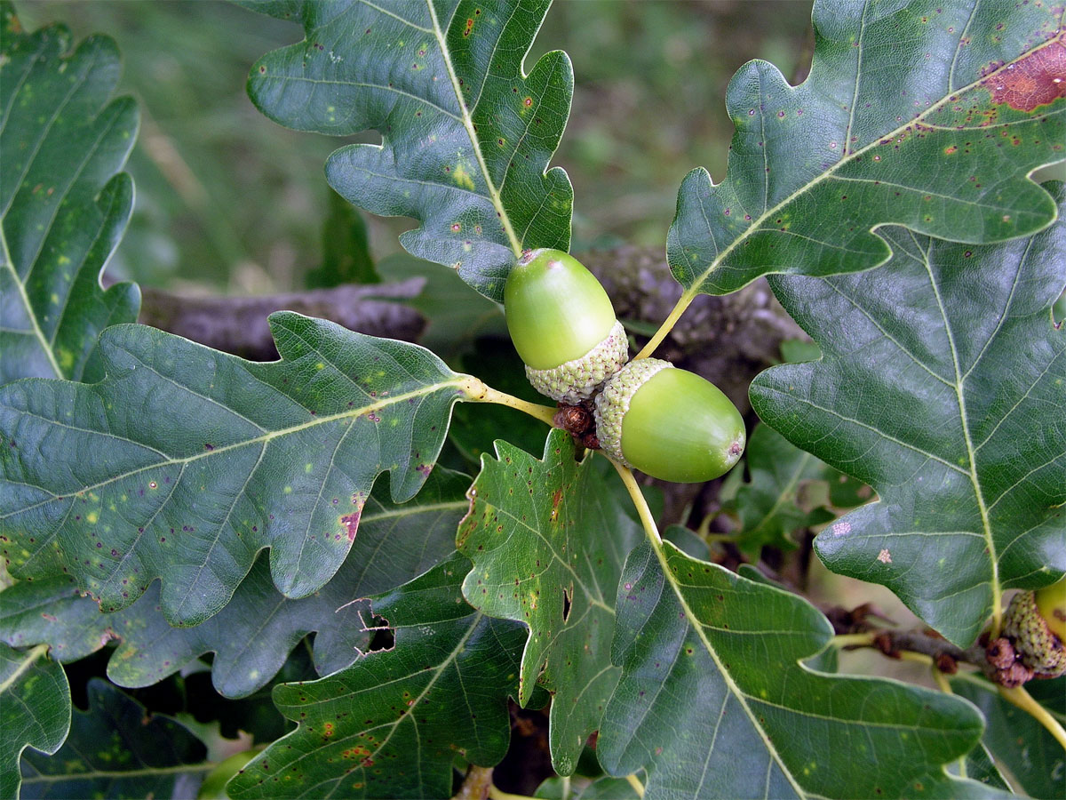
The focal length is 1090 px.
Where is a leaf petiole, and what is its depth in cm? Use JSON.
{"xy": [505, 399], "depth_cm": 17.4}
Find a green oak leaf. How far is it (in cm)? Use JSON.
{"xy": [552, 576], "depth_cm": 16.2}
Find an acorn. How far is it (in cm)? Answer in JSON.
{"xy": [668, 422], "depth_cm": 16.4}
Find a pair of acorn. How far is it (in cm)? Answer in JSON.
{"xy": [616, 384], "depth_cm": 16.9}
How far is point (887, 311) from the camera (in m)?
0.168
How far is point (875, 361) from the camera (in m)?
0.169
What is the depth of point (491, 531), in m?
0.150
